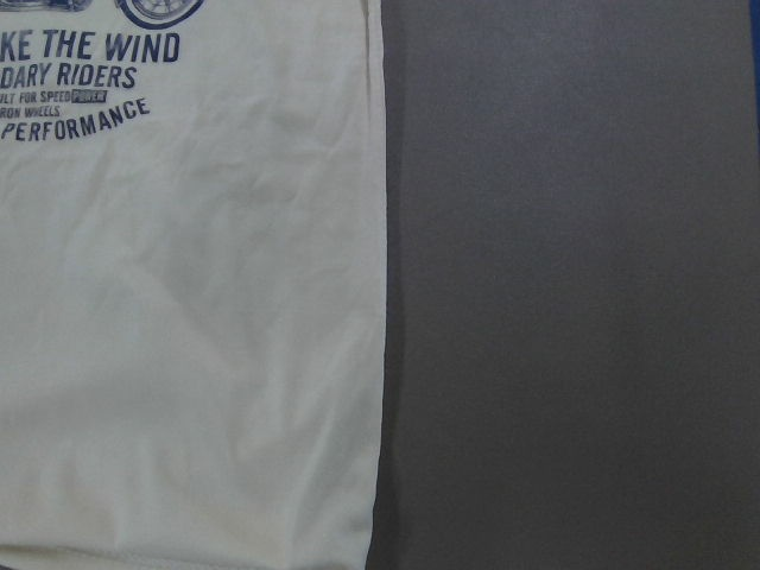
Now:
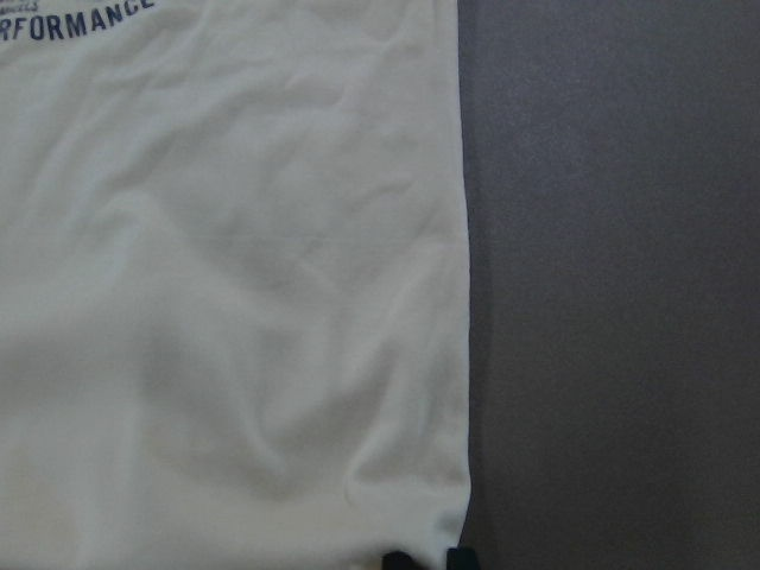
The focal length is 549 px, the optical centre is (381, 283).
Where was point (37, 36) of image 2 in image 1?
[60, 136]
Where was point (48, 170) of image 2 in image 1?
[74, 251]
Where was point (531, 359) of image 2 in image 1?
[425, 405]
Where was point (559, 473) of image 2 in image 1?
[438, 485]
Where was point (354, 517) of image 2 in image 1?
[297, 513]
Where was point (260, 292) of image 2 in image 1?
[235, 351]
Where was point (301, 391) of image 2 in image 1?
[263, 424]
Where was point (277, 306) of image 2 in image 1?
[247, 362]
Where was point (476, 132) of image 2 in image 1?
[398, 228]
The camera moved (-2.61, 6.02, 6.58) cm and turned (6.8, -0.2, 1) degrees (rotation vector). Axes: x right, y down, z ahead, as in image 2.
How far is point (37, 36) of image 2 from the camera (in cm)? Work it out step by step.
Match in image 1: (60, 136)
Lens distortion: small
Corrected for the turn = (60, 136) rotated by (-6.8, 0.2, -1) degrees = (68, 210)
Parallax in y = 210 - 36 = 174 px
Pixels from centre = 210 - 283 = -73 px
Depth = (focal length · move down - pixels from centre · move ahead) / parallax = (549 · 6.02 - (-73) · 6.58) / 174 = (3304.98 - (-480.34)) / 174 = 3785.32 / 174 = 21.8 cm
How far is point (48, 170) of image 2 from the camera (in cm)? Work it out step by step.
Match in image 1: (74, 251)
Lens distortion: small
Corrected for the turn = (74, 251) rotated by (-6.8, 0.2, -1) degrees = (76, 322)
Parallax in y = 322 - 170 = 152 px
Pixels from centre = 322 - 283 = 39 px
Depth = (focal length · move down - pixels from centre · move ahead) / parallax = (549 · 6.02 - 39 · 6.58) / 152 = (3304.98 - 256.62) / 152 = 3048.36 / 152 = 20.1 cm
